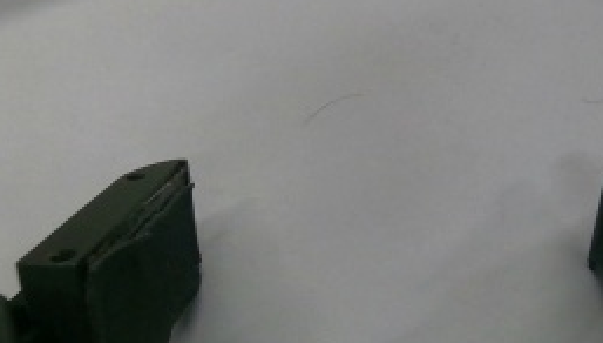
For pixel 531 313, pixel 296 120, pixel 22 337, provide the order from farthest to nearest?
pixel 296 120
pixel 531 313
pixel 22 337

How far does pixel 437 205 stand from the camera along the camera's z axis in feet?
0.348

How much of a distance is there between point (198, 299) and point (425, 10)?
0.091 m

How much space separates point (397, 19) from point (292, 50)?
2.9 centimetres

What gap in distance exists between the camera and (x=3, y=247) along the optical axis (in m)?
0.113

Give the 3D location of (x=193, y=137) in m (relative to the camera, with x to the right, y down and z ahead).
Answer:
(-0.024, -0.008, 0.121)

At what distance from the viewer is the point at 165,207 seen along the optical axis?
8.3cm

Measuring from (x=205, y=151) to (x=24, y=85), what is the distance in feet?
0.164

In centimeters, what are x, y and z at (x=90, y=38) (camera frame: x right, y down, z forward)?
(-5.3, -3.4, 13.8)

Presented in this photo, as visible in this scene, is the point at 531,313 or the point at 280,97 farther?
the point at 280,97

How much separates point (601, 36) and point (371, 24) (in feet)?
0.193

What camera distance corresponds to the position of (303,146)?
117 mm

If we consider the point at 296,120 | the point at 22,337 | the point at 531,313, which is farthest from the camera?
the point at 296,120

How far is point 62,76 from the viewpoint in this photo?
13.3 cm

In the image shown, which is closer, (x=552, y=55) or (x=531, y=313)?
(x=531, y=313)

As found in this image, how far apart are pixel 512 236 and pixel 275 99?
6.2cm

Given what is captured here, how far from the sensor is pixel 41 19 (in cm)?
14.3

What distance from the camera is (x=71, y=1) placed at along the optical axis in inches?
5.72

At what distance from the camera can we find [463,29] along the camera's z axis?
0.128m

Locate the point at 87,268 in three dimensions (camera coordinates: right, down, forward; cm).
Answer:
(-2.5, 1.2, 6.4)

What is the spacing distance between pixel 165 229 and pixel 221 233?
27 mm

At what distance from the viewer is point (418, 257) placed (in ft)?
0.332

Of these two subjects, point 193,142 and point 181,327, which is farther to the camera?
point 193,142
